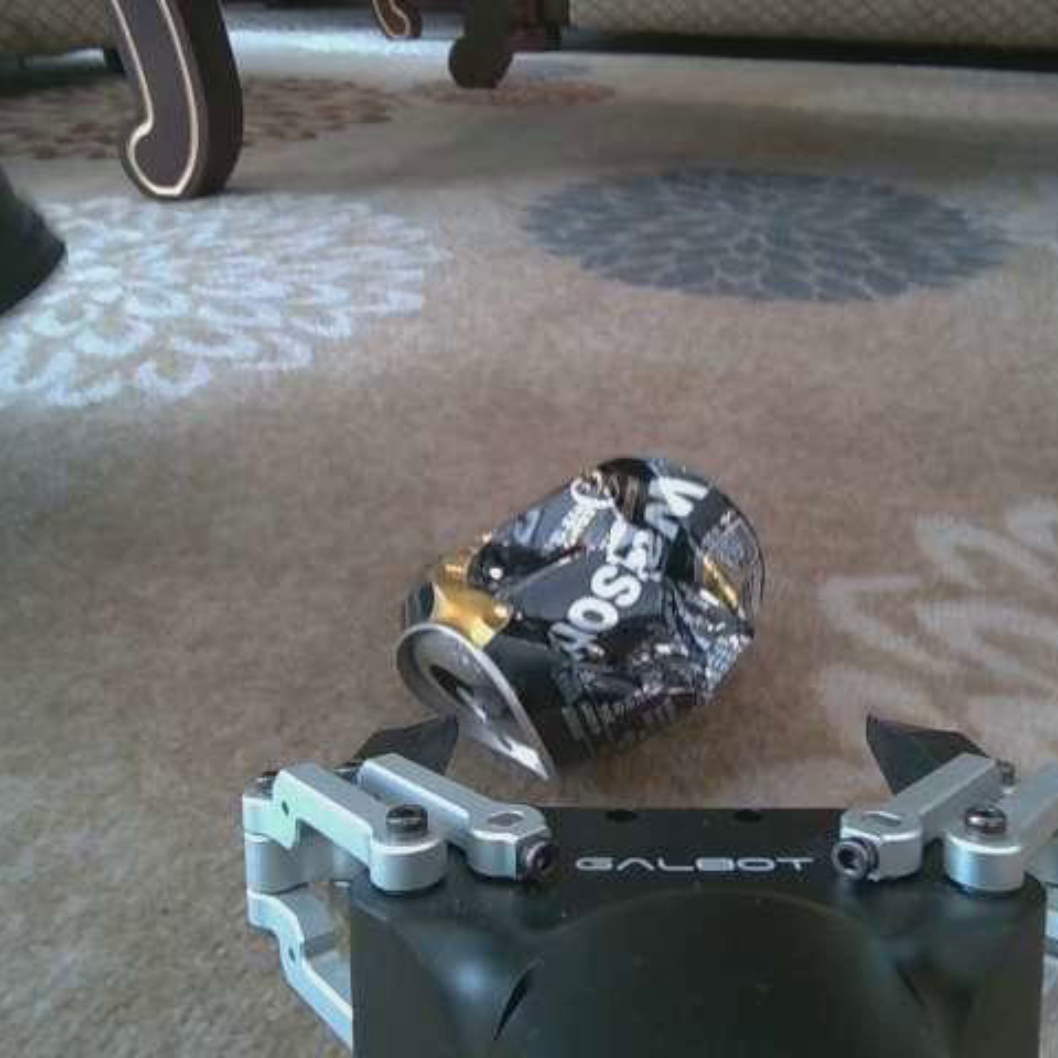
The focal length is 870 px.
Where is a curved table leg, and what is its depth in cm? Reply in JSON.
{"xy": [179, 153], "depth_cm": 69.6}
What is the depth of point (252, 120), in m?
1.018
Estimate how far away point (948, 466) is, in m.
0.368
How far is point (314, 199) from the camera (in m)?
0.720
